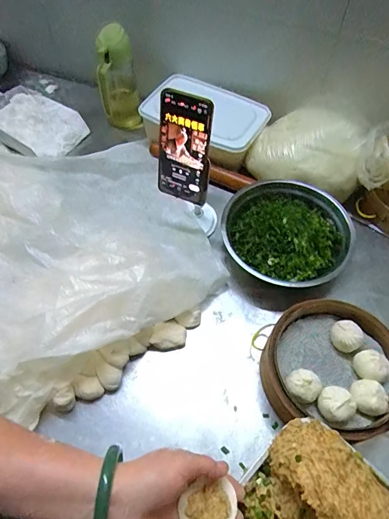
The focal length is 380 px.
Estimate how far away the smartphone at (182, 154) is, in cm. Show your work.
Opposite edges: (187, 93), (180, 198)
Real span across the line of sight ≈ 15.3 cm
Apparent span = √((187 − 180)² + (198 − 93)²) = 105 px
Distance from the camera = focal length × real span / apparent span = 380 × 15.3 / 105 = 55.4 cm
